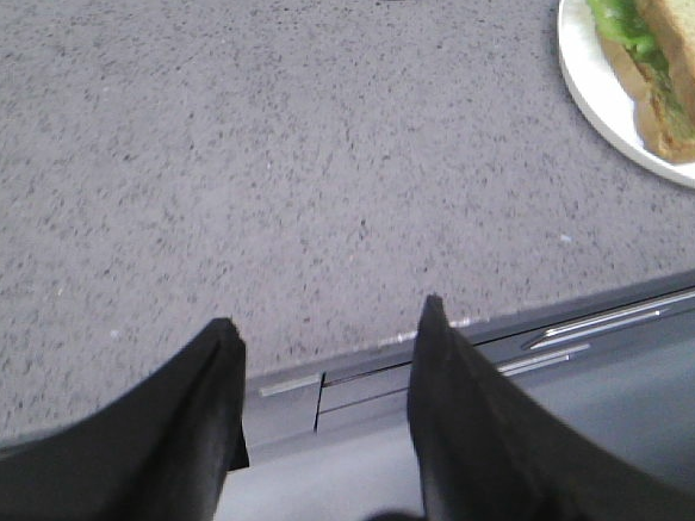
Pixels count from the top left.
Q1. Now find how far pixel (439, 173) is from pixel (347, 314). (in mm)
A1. 92

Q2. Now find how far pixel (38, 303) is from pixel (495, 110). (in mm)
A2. 256

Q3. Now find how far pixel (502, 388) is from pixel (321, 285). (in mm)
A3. 201

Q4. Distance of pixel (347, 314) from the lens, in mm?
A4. 283

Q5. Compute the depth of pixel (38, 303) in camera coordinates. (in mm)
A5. 276

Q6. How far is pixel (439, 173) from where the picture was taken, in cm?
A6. 31.2

